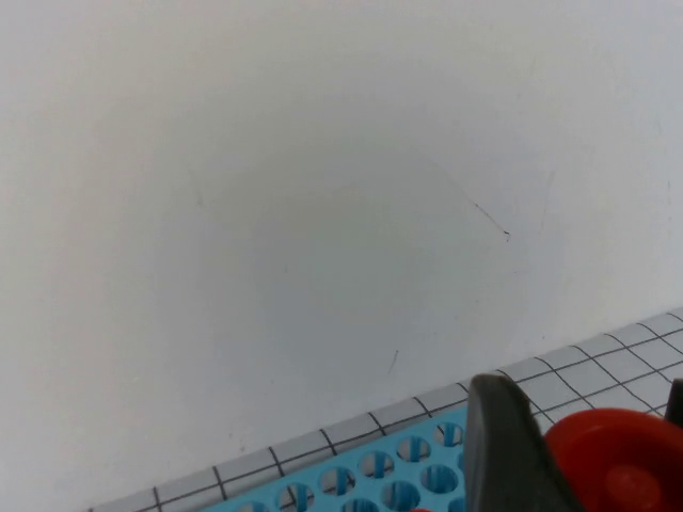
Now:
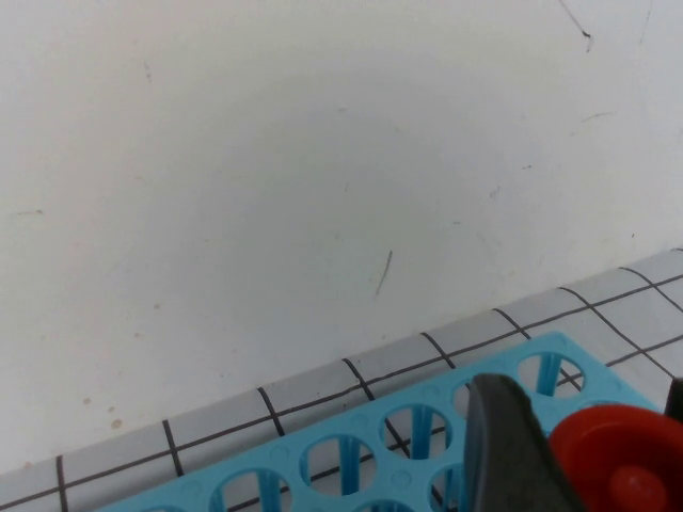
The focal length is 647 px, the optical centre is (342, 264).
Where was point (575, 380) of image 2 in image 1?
hidden
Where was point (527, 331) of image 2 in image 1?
hidden
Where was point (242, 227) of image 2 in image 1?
[317, 338]
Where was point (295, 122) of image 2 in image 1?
[349, 283]
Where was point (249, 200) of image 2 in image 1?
[322, 324]
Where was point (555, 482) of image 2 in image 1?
on the gripper
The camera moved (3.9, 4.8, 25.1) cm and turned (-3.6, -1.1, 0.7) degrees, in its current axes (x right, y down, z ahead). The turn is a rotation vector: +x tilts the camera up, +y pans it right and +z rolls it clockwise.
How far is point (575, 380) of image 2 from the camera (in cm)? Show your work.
In image 1: hidden, so can't triangulate
Estimated depth ≈ 39.9 cm
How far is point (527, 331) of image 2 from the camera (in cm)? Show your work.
In image 1: hidden, so can't triangulate
Estimated depth ≈ 45.0 cm
